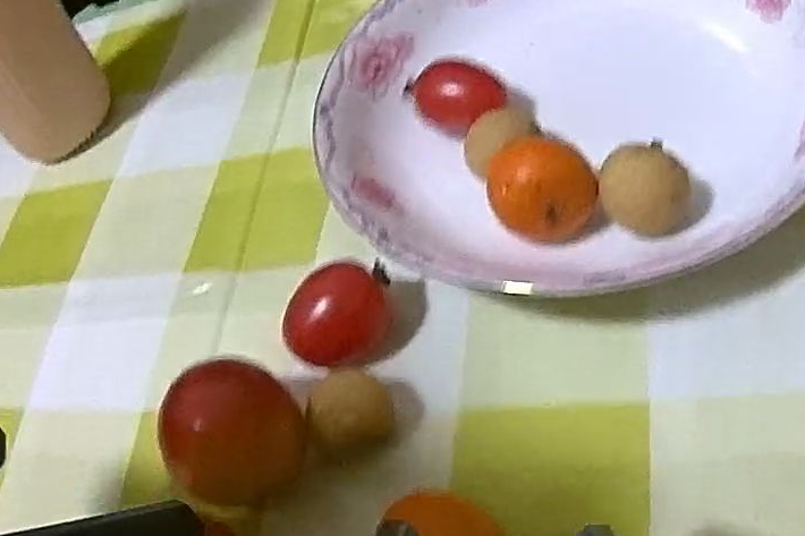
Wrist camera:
### If this picture were projected onto a screen, which side would the plate at (684, 34) be on for the audience in front: left or right?
A. right B. left
A.

### If the image were mistakenly rotated 180 degrees, which side of centre would the plate at (684, 34) land on, right or left?
A. right B. left
B.

### If this picture were projected onto a translucent screen, which side would the small orange at (539, 183) be on for someone watching from behind it: right or left?
A. left B. right
A.

### Should a person facing the camera turn right to look at the small orange at (539, 183)?
A. yes B. no
B.

